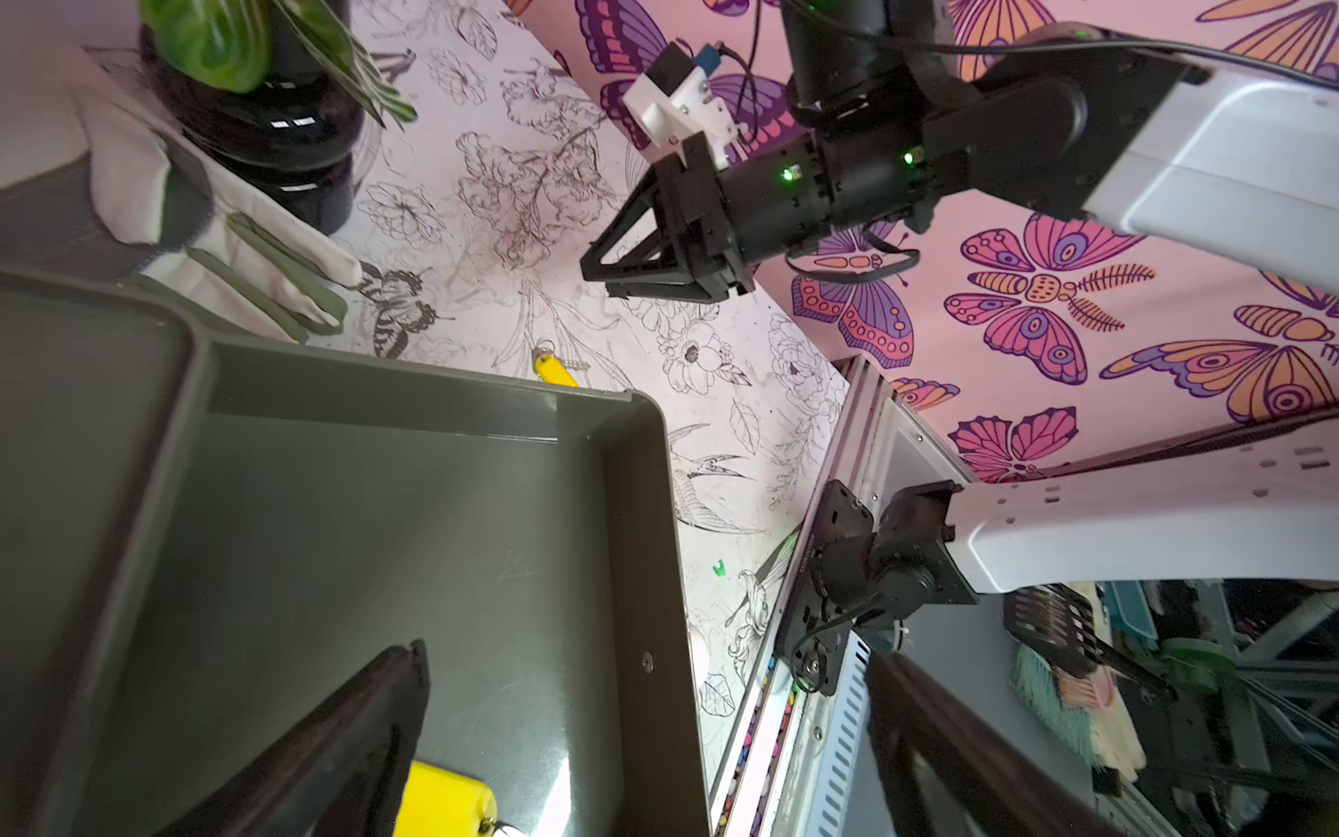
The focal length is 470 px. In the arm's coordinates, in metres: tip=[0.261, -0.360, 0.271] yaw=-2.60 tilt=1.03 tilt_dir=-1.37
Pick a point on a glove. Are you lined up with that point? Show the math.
Glove: at (118, 204)
Spot straight below the gripper: (507, 670)
Error right in the picture ~ -0.232 m
Error up in the picture ~ 0.228 m
Picture right, in the arm's axes = (cos(yaw), sin(yaw)) = (cos(-2.60), sin(-2.60)) = (-0.857, -0.516)
Picture up, in the arm's axes = (-sin(yaw), cos(yaw)) = (0.516, -0.857)
Move = error right * picture right + error up * picture up = -0.232 * (-0.857, -0.516) + 0.228 * (0.516, -0.857) = (0.316, -0.076) m
New position = tip + move = (0.261, -0.360) + (0.316, -0.076) = (0.577, -0.436) m
Distance to move = sqrt(0.316**2 + (-0.076)**2) = 0.325 m
Lined up (within 0.02 m)? 0.325 >= 0.02, so no
